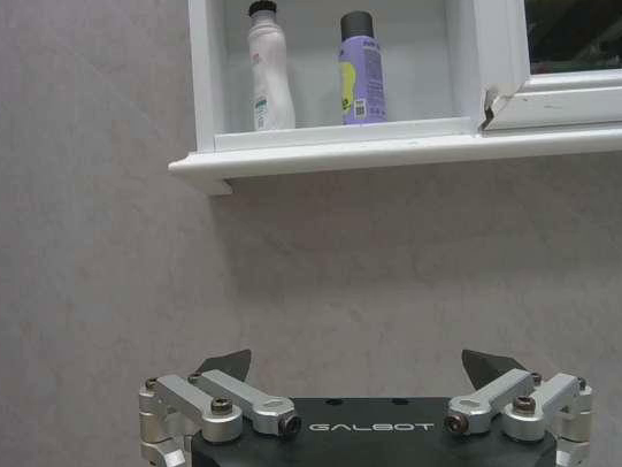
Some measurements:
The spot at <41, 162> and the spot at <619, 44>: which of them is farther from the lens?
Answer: The spot at <41, 162>
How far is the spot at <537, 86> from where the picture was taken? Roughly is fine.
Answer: 17 inches
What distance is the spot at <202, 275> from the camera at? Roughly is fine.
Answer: 21 inches
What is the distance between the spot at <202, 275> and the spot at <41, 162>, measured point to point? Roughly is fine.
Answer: 10 inches
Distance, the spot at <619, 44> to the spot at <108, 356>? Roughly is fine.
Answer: 26 inches
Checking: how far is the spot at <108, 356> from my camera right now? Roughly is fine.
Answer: 21 inches
